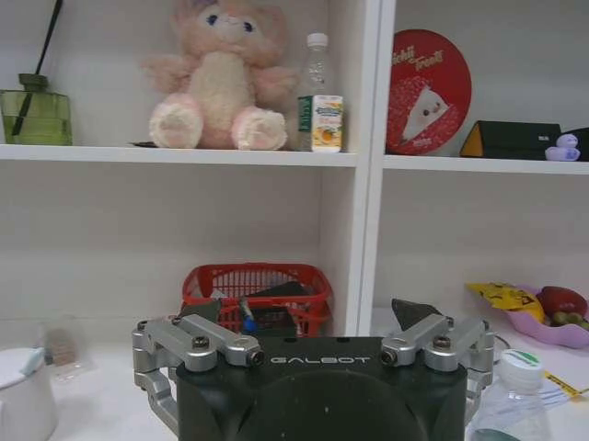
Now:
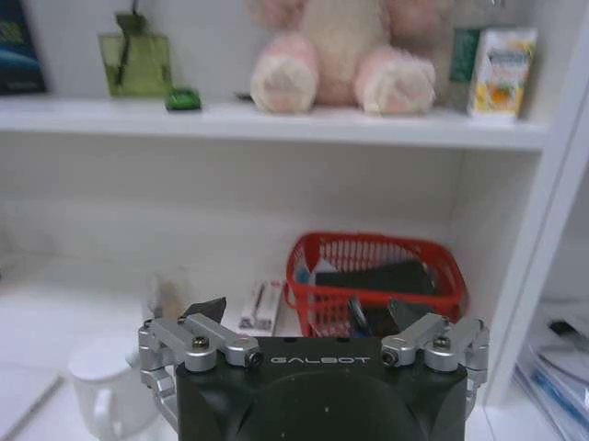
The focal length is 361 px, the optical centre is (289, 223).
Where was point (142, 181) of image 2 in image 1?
[31, 228]
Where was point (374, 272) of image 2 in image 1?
[261, 293]
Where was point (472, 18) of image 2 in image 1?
[307, 92]
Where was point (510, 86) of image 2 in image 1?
[332, 130]
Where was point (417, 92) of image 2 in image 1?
[274, 133]
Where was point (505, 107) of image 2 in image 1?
[331, 143]
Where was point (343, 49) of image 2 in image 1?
[221, 106]
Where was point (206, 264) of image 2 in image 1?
[99, 309]
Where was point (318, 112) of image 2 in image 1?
[204, 149]
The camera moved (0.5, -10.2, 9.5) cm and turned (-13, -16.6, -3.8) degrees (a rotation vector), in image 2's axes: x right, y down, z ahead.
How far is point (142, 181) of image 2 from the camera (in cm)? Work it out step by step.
Match in image 1: (31, 228)
Lens distortion: small
With the camera's turn undone = (31, 228) rotated by (13, 16.6, 3.8) degrees = (164, 138)
Shift in y = 138 - 181 = -43 px
Pixels from centre = 138 - 223 = -85 px
Depth = (focal length * move down - pixels from centre * move ahead) / shift = (361 * (-10.2) - (-85) * 9.5) / (-43) = (-3682.2 - (-807.5)) / (-43) = -2874.7 / (-43) = 66.9 cm
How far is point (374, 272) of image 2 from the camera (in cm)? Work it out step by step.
Match in image 1: (261, 293)
Lens distortion: small
With the camera's turn undone = (261, 293) rotated by (13, 16.6, 3.8) degrees = (365, 212)
Shift in y = 212 - 272 = -60 px
Pixels from centre = 212 - 223 = -11 px
Depth = (focal length * move down - pixels from centre * move ahead) / shift = (361 * (-10.2) - (-11) * 9.5) / (-60) = (-3682.2 - (-104.5)) / (-60) = -3577.7 / (-60) = 59.6 cm
